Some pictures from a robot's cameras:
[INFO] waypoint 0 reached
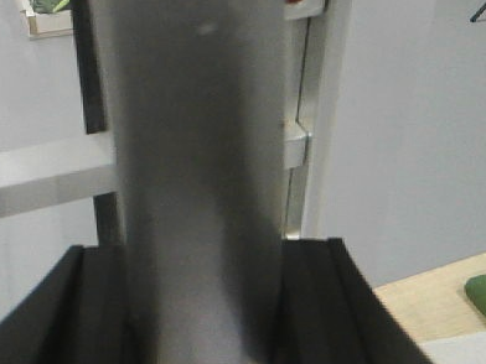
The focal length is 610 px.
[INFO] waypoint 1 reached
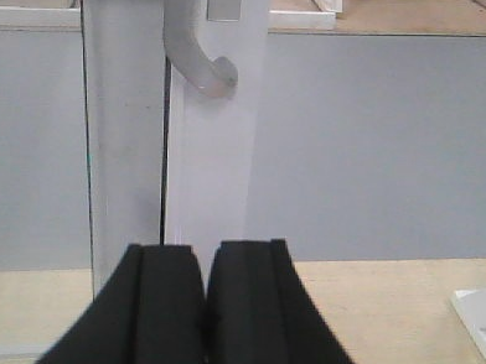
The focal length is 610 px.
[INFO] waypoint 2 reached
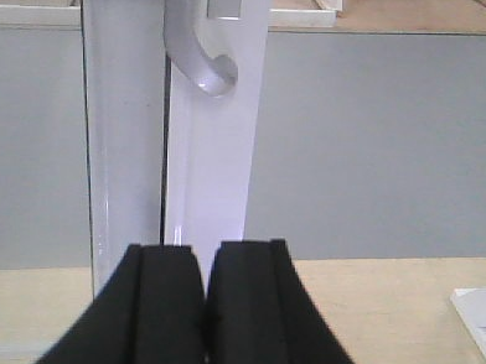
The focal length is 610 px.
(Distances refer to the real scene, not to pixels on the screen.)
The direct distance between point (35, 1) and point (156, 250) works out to 17 inches.
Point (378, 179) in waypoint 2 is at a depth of 72 inches.
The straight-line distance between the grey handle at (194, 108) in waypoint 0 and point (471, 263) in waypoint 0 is 55 inches.
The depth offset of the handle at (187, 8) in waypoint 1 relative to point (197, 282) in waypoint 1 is 13 inches.
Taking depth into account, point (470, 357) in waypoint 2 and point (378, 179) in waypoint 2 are 25 inches apart.
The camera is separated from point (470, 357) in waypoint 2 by 52 inches.
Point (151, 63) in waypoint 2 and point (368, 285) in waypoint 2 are 42 inches apart.
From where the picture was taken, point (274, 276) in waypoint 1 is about 4 inches away.
